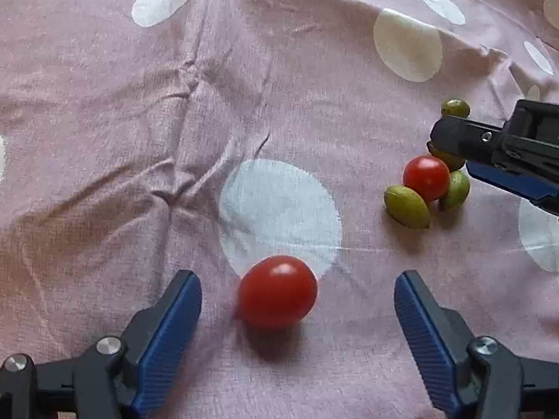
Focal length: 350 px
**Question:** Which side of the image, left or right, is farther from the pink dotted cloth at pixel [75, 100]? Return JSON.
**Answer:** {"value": "right"}

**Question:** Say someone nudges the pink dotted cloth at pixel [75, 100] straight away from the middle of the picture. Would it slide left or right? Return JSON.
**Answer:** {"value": "left"}

